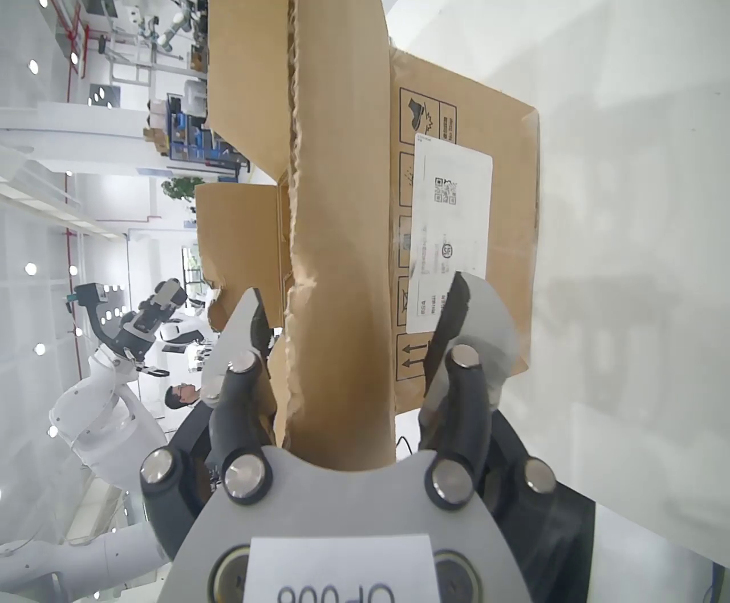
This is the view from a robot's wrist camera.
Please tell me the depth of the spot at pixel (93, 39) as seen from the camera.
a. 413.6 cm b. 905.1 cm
a.
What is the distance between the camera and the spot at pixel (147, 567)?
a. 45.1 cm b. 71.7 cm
a.
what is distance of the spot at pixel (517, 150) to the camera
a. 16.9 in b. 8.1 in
b.
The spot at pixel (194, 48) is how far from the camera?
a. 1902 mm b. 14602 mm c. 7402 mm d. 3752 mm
d.
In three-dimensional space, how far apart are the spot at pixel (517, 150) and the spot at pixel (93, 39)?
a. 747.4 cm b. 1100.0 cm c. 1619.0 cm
a.
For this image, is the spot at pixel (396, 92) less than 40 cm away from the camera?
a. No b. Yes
b.
